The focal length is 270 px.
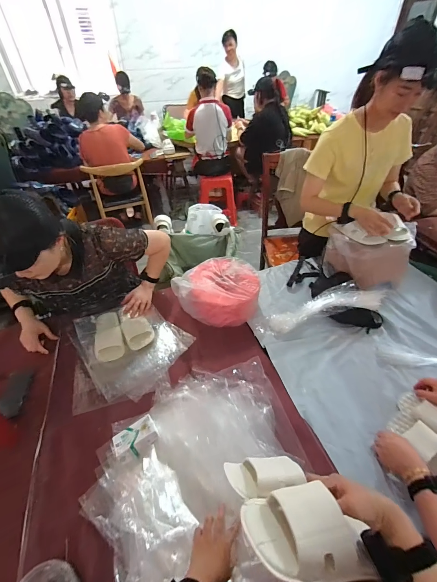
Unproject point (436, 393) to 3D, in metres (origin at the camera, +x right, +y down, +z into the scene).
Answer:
(0.607, 0.286, 0.754)

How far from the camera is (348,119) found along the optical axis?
950mm

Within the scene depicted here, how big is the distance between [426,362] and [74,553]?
106.4 cm

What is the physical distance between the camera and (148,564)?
0.52 metres

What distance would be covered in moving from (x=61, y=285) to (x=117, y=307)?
0.25m

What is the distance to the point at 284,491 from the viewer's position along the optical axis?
0.43 m

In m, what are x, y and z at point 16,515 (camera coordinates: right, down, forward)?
(-0.473, 0.526, 0.634)

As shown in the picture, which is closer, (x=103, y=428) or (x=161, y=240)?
(x=103, y=428)

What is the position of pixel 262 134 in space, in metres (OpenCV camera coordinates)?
(0.367, -1.295, 2.248)

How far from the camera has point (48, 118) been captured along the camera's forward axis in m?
2.19

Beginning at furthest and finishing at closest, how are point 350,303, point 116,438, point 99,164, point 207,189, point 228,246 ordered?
point 207,189
point 99,164
point 228,246
point 350,303
point 116,438

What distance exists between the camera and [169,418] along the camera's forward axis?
72.2 cm

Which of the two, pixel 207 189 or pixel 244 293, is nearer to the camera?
pixel 244 293

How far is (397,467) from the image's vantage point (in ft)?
2.08

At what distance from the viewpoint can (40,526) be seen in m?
0.60

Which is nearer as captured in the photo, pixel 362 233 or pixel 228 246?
pixel 362 233

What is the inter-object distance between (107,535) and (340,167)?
131.7 centimetres

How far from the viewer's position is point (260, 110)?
86.08 inches

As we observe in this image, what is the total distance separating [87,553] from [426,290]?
1333mm

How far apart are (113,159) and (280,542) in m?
2.33

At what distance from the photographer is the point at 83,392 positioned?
83.0cm

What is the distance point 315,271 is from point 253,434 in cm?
74.2

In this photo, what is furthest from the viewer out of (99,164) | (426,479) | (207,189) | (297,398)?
(207,189)
